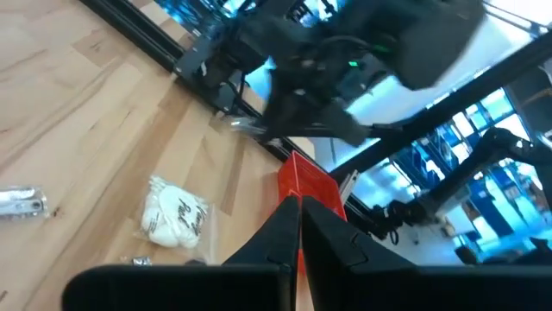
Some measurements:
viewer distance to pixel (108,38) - 17.2 inches
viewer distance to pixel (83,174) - 11.7 inches
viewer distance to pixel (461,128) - 176.5 inches
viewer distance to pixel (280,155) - 24.6 inches
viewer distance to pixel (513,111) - 165.5 inches
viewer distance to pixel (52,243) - 9.6 inches
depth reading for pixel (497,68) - 19.3 inches
